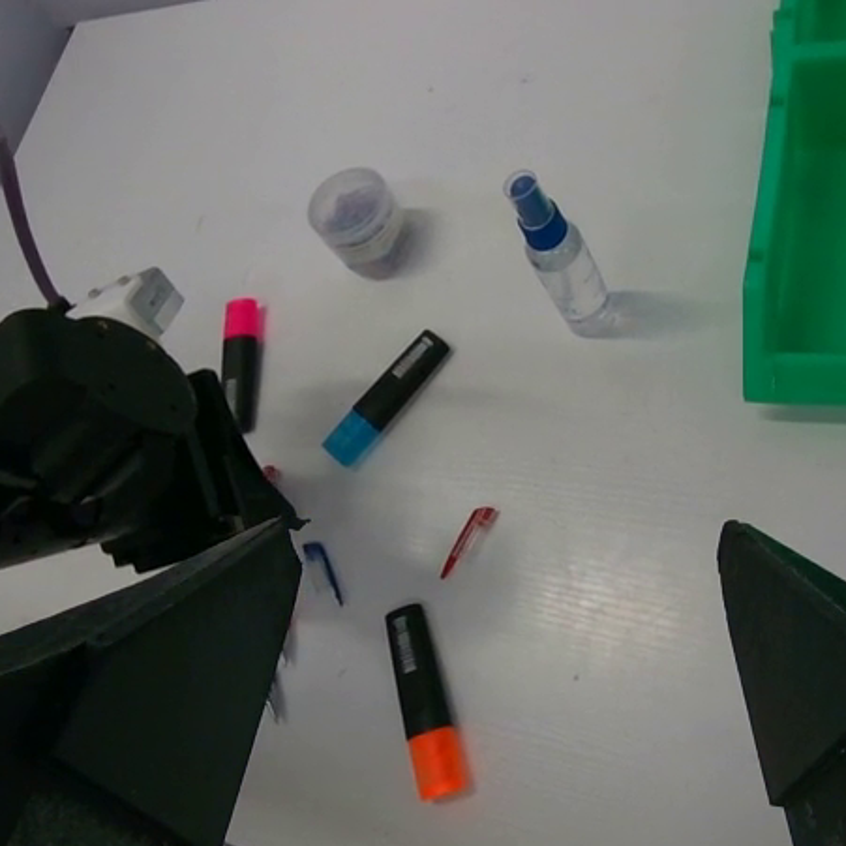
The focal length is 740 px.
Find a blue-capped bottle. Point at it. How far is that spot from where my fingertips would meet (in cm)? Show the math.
Where the fingertips would meet: pixel (505, 539), depth ≈ 14.9 cm
Blue-capped bottle: pixel (558, 252), depth ≈ 38.1 cm
Ahead = object depth − fingertip depth = 38.1 − 14.9 = 23.2 cm
Right of the fingertips ≈ 1.8 cm
Down from the fingertips ≈ -11.9 cm
Distance = √(ahead² + right² + down²) = √(23.2² + 1.8² + (-11.9)²) = 26.1 cm
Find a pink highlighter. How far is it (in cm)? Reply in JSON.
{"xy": [244, 317], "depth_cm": 54.6}
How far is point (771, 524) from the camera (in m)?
0.387
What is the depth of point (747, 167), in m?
0.461
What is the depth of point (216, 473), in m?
0.392
